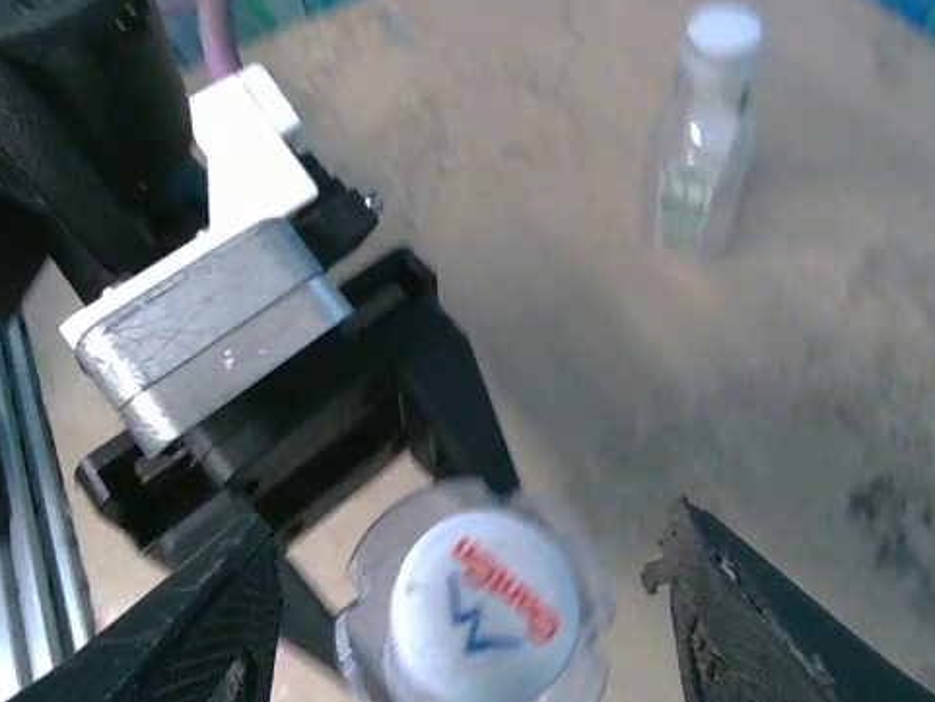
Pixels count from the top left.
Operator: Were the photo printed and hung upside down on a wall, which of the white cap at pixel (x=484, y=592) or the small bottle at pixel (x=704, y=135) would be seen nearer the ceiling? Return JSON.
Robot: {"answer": "the white cap"}
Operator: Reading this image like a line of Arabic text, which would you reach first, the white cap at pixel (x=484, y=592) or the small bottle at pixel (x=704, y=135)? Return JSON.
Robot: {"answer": "the small bottle"}
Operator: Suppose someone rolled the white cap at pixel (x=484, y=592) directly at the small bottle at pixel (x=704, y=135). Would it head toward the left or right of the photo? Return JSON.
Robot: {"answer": "right"}
